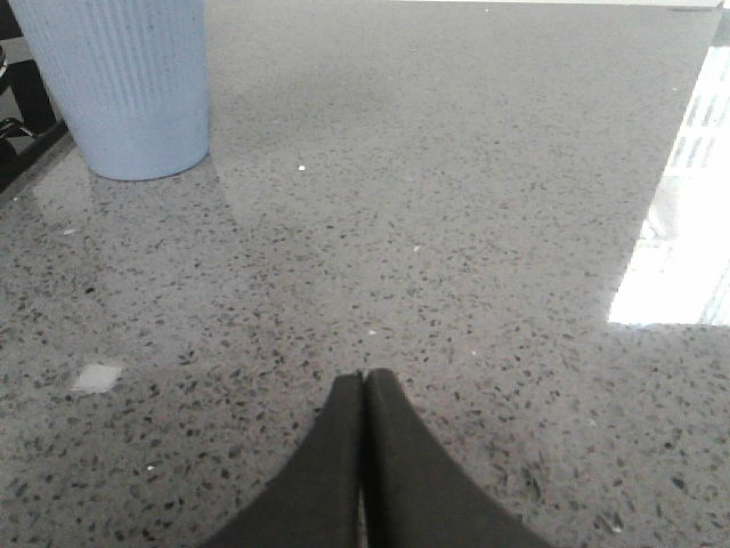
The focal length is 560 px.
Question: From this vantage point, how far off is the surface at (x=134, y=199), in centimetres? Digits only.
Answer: 23.3

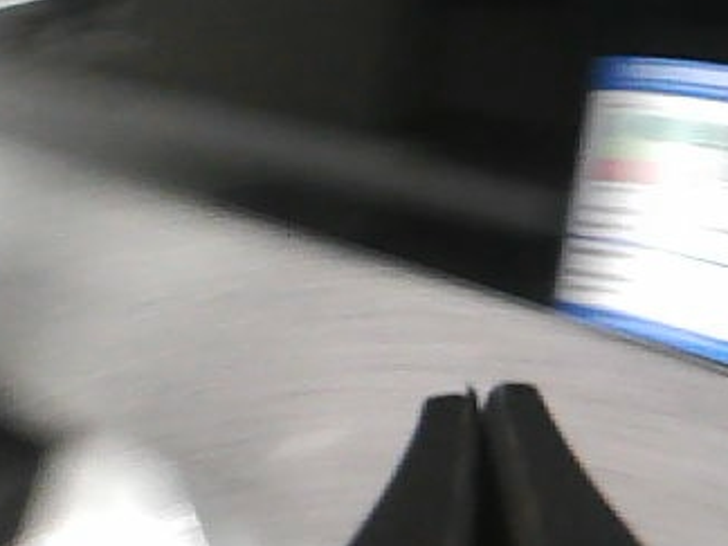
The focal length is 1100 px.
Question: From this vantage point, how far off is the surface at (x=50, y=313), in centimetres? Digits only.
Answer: 44.7

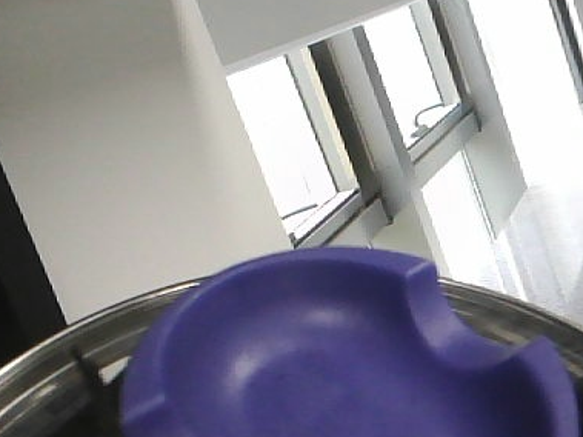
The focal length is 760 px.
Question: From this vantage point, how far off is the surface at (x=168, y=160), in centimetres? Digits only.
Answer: 76.4

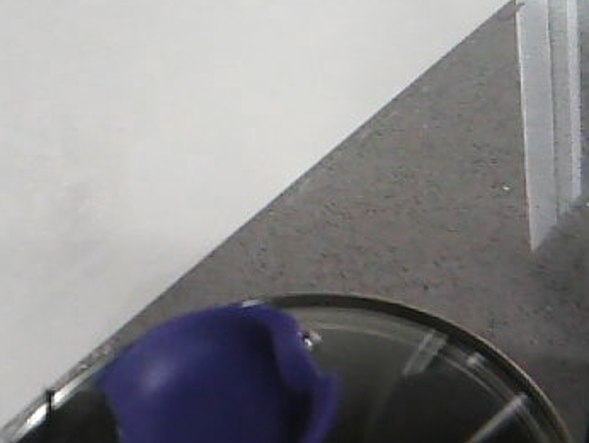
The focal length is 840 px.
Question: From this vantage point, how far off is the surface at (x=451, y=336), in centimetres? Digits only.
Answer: 27.1

